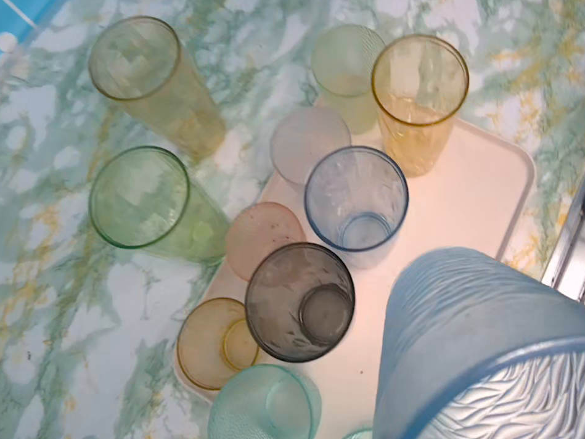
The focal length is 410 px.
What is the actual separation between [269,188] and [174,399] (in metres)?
0.231

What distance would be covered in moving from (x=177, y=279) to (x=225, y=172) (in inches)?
4.98

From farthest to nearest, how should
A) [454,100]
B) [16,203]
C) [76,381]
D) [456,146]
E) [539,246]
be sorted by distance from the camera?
[16,203]
[76,381]
[456,146]
[539,246]
[454,100]

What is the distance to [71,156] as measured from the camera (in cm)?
57.1

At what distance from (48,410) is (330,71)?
438 millimetres

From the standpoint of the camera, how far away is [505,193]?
428 millimetres

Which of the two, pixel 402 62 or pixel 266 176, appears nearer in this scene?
pixel 402 62

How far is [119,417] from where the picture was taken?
469 millimetres

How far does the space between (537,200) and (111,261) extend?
48.5 centimetres

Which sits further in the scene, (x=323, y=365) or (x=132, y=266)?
(x=132, y=266)

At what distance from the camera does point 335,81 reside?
402 mm

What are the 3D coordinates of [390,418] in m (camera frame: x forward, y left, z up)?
(0.079, -0.020, -0.037)

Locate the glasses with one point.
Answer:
(301, 301)

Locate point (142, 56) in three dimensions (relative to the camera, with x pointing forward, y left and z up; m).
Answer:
(0.443, 0.140, 0.149)

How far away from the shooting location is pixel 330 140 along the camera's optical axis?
38.7 centimetres

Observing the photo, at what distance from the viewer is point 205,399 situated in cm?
45.1

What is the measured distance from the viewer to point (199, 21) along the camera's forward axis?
0.588m

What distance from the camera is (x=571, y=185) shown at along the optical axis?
1.362 feet
